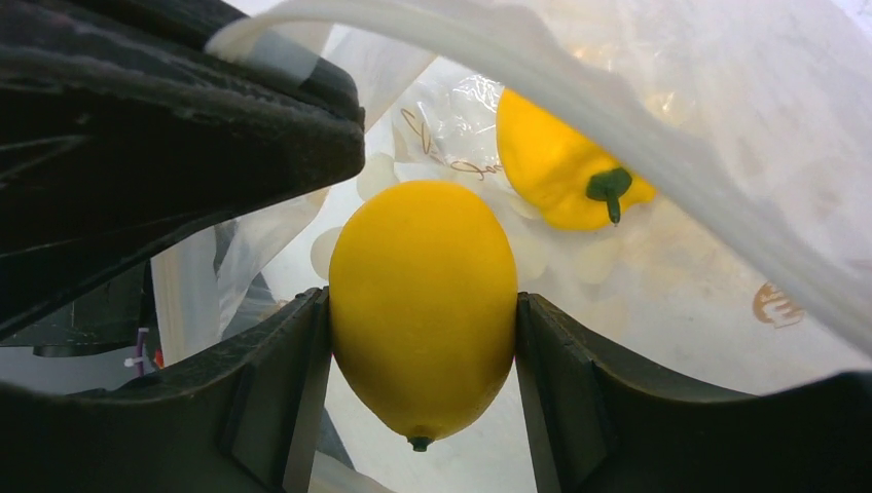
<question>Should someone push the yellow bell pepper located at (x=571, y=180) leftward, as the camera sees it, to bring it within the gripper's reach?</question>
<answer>Yes</answer>
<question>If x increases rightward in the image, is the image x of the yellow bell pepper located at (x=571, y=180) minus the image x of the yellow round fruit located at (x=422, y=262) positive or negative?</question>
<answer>Positive</answer>
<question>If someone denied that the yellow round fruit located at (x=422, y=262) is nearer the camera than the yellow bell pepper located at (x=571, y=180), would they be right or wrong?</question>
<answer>Wrong</answer>
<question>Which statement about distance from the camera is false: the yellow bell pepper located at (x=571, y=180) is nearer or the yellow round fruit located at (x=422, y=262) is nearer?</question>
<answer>The yellow bell pepper is nearer</answer>
